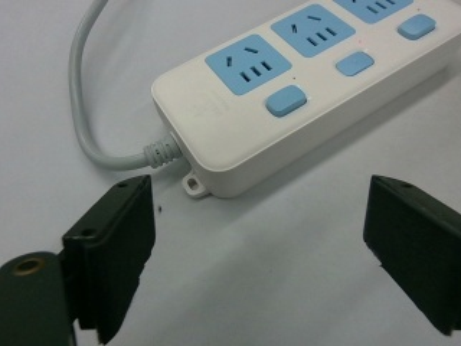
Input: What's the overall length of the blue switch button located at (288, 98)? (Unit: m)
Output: About 0.019 m.
